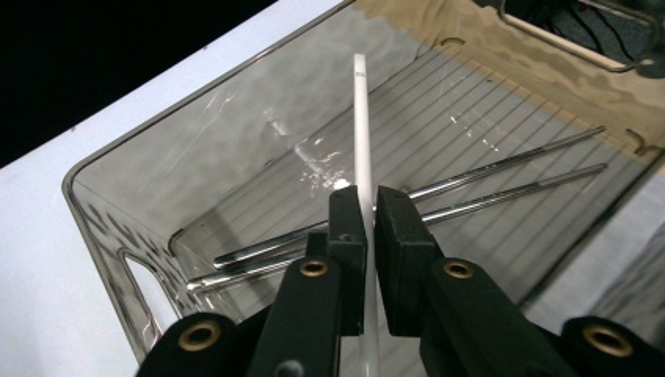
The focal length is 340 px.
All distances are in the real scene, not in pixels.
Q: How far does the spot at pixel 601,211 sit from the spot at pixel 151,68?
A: Approximately 36.9 centimetres.
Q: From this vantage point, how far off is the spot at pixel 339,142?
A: Approximately 22.6 centimetres.
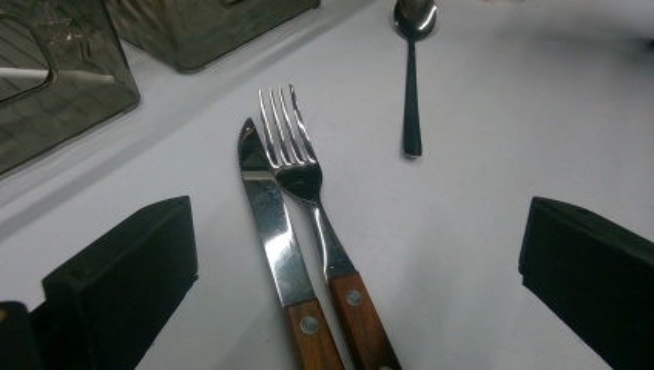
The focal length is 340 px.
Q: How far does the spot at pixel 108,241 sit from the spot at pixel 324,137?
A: Approximately 13.6 centimetres.
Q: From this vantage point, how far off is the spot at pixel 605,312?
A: Approximately 6.3 centimetres.
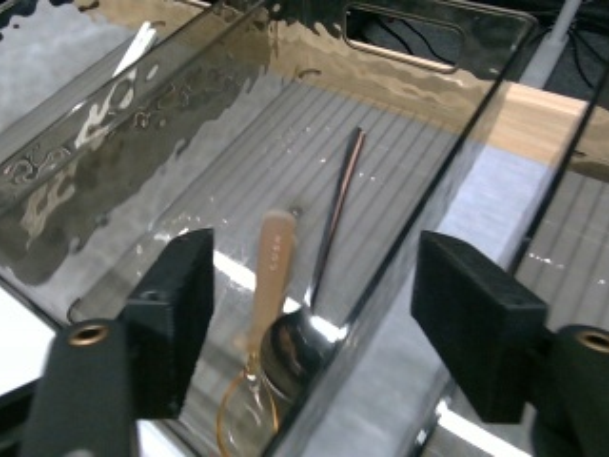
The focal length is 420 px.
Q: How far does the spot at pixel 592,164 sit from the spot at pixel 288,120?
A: Approximately 19.4 centimetres.
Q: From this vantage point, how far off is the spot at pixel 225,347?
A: Approximately 21.1 centimetres.
